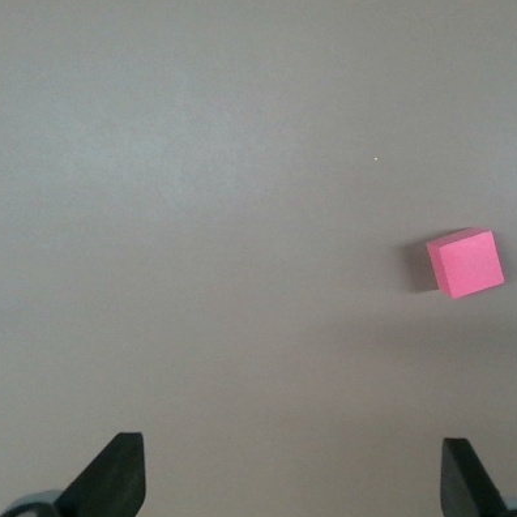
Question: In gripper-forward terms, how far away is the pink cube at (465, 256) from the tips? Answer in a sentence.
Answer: The pink cube at (465, 256) lies ahead of the gripper tips, along the gripper axis, by 15.1 in.

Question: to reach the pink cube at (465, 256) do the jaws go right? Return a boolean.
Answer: True

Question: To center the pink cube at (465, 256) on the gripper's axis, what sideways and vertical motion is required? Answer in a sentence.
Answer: To line the gripper up with the pink cube at (465, 256) in its own frame, it should move 6.3 in to the right and 1.9 in up.

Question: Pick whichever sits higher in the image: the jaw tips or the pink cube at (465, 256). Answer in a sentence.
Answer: In the image, the pink cube at (465, 256) appears higher than the jaw tips.

